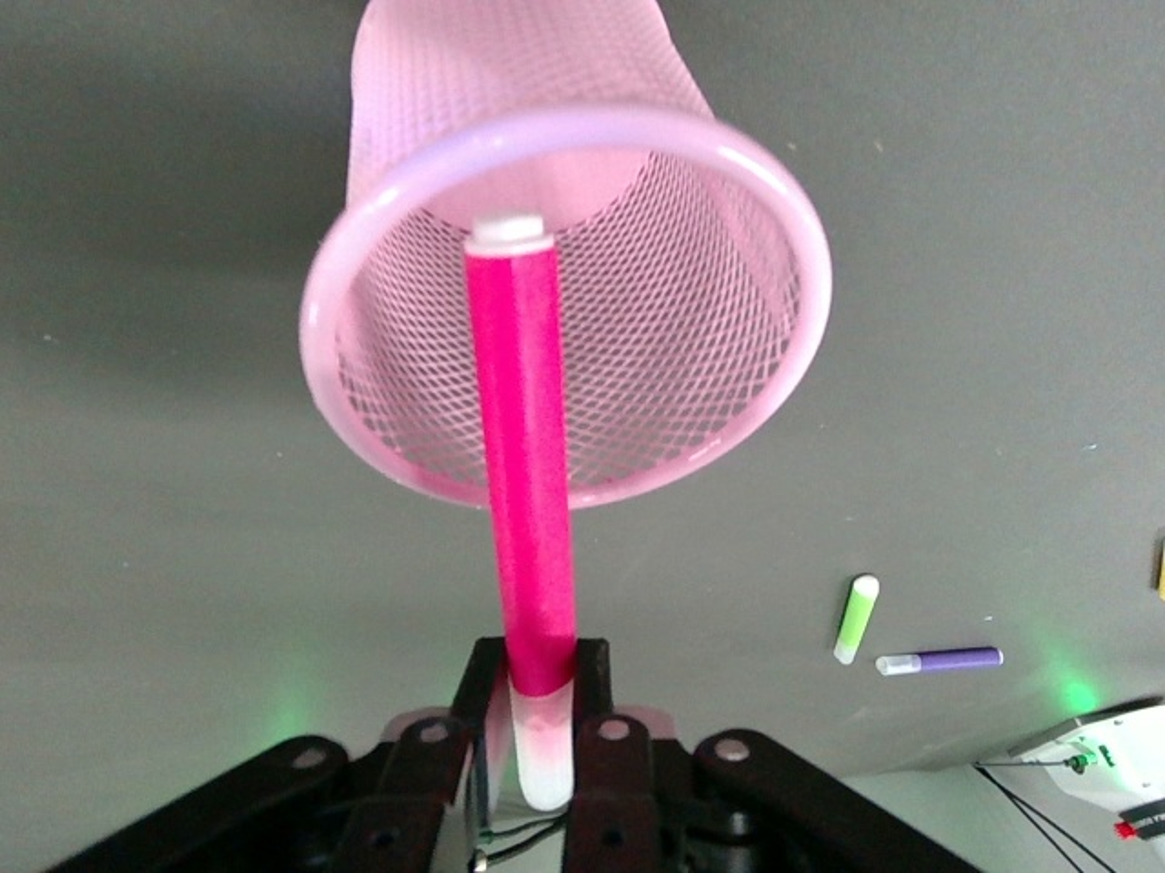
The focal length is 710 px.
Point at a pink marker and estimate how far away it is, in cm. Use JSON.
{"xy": [512, 259], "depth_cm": 10.7}
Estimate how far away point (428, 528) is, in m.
0.322
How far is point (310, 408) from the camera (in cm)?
25.1
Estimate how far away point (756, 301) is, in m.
0.141
